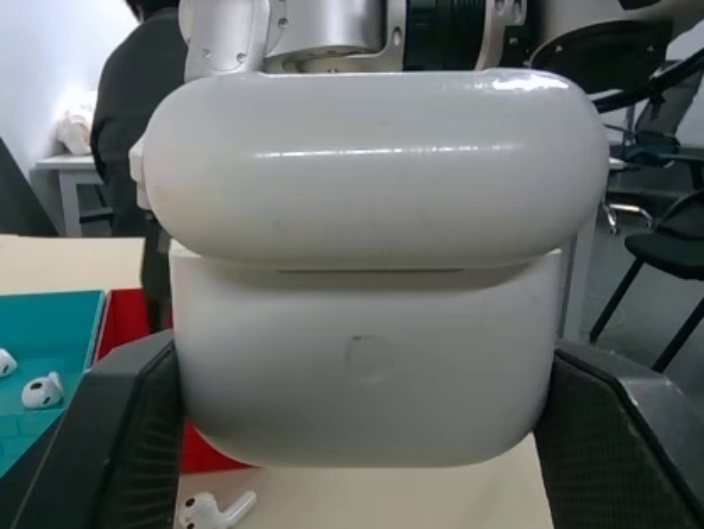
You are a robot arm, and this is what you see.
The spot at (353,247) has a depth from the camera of 7.7cm.
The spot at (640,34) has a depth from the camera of 31.9cm.
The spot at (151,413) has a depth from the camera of 7.6cm.
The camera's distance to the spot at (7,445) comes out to 24.4cm.
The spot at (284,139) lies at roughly 7.4cm from the camera.
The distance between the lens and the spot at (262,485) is 27.0cm.
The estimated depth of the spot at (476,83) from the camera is 8.0cm.
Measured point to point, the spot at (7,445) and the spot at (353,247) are 22.6cm apart.
